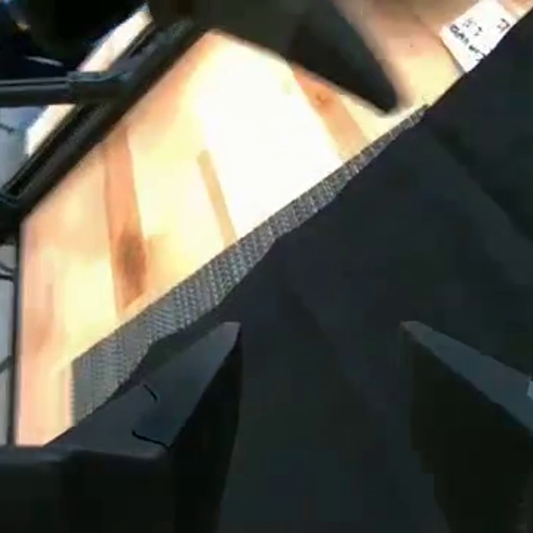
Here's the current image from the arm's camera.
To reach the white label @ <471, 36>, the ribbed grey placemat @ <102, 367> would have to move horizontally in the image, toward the right.
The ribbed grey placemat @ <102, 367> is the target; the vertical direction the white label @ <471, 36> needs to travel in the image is down.
